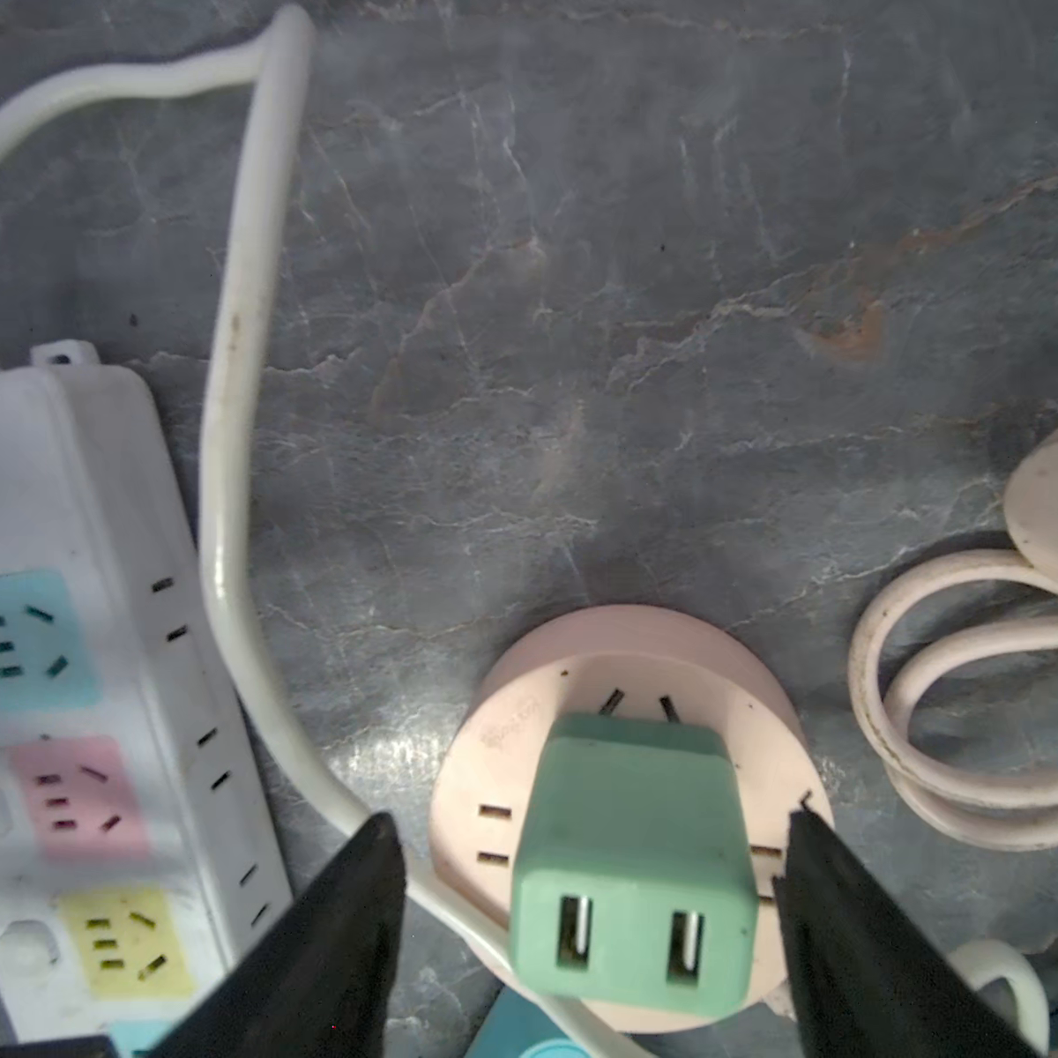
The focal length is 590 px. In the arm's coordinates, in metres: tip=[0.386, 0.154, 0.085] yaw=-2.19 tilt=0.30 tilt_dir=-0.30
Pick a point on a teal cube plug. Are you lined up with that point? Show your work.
Teal cube plug: at (632, 868)
Spot straight below the gripper: (590, 837)
Error right in the picture ~ 0.008 m
Error up in the picture ~ -0.002 m
Picture right, in the arm's axes = (cos(yaw), sin(yaw)) = (cos(-2.19), sin(-2.19)) = (-0.580, -0.814)
Picture up, in the arm's axes = (-sin(yaw), cos(yaw)) = (0.814, -0.580)
Move = error right * picture right + error up * picture up = 0.008 * (-0.580, -0.814) + (-0.002) * (0.814, -0.580) = (-0.006, -0.005) m
New position = tip + move = (0.386, 0.154) + (-0.006, -0.005) = (0.380, 0.149) m
Distance to move = sqrt((-0.006)**2 + (-0.005)**2) = 0.008 m
Lined up (within 0.02 m)? 0.008 < 0.02, so yes
